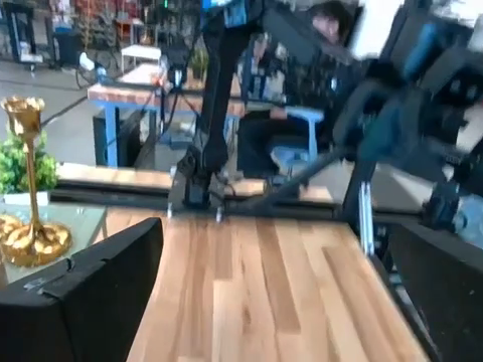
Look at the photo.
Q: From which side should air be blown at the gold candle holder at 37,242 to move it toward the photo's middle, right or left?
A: left
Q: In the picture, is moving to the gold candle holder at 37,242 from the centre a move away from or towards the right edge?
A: away from
